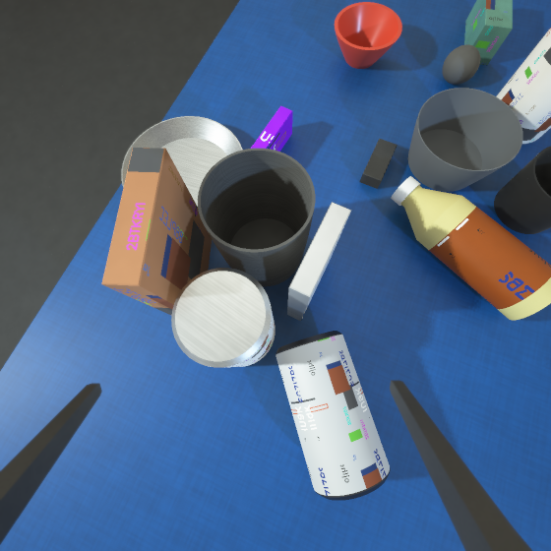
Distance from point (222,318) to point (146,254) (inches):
2.7
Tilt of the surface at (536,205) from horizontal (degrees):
86
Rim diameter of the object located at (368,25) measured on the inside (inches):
3.1
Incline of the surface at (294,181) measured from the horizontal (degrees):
90
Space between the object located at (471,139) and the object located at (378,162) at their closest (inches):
0.6
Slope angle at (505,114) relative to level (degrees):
80
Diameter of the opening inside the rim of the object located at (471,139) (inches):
4.3
